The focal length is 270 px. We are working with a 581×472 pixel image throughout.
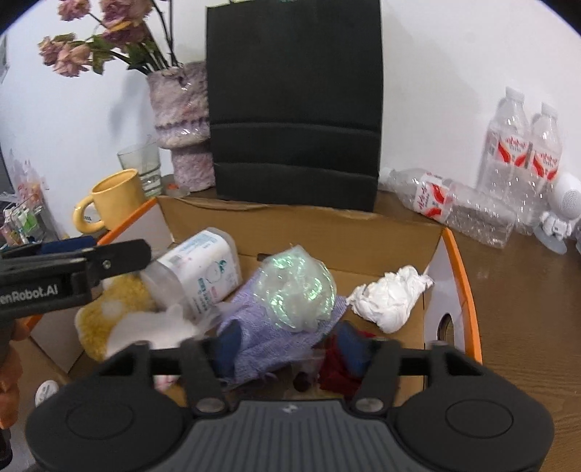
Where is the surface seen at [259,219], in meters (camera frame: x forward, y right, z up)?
(0.274, -0.032, 0.043)

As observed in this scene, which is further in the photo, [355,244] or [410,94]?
[410,94]

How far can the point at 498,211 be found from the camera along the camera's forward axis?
0.923 feet

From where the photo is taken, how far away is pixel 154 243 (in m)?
0.306

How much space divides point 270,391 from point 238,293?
0.102m

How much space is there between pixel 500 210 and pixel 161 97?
1.775 ft

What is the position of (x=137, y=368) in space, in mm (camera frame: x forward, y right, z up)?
(68, -47, -32)

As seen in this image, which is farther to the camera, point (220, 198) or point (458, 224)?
point (220, 198)

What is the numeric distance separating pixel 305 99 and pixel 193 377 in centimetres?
33.9

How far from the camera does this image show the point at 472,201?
11.86 inches

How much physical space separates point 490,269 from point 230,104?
417mm

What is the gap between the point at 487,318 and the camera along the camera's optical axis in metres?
0.219

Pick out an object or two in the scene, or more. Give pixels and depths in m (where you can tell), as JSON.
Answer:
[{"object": "cardboard box", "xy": [399, 232], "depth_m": 0.235}, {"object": "brown wooden table", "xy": [527, 309]}]

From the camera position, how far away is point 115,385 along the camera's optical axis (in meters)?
0.055

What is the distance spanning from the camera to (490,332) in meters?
0.207

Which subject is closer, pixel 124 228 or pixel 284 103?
pixel 124 228

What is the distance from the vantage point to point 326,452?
4.2 cm

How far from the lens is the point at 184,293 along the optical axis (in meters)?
0.203
